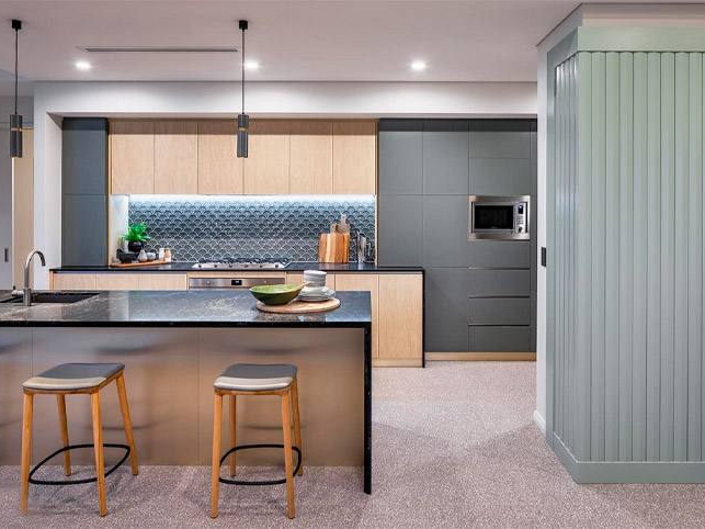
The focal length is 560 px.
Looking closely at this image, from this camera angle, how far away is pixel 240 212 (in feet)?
18.7

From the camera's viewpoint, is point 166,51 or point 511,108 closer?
point 166,51

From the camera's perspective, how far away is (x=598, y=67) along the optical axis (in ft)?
9.19

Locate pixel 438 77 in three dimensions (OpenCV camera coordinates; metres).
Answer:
(0.73, -1.59, 4.74)

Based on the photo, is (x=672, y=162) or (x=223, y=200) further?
(x=223, y=200)

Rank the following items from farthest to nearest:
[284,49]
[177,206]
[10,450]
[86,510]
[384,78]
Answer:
[177,206], [384,78], [284,49], [10,450], [86,510]

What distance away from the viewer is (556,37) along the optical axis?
131 inches

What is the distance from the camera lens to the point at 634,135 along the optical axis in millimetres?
2804

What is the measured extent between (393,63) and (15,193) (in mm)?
4029

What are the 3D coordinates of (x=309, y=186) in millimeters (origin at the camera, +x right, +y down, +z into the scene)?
(-403, -740, 5260)

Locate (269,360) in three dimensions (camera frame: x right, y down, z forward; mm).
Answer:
(-435, 501, 2914)

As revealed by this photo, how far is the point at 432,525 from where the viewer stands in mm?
2398

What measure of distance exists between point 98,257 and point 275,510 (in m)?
3.58

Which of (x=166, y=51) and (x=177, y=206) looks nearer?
(x=166, y=51)

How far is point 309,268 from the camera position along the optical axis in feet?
16.9

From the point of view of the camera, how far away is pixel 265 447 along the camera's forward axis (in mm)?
2918

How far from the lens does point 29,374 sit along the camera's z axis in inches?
115

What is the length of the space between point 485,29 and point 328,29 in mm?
992

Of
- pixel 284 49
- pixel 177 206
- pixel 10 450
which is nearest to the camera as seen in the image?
pixel 10 450

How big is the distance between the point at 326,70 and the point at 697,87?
271cm

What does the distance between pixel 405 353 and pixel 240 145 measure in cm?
265

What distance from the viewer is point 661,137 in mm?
2798

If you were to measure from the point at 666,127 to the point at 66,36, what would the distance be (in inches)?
146
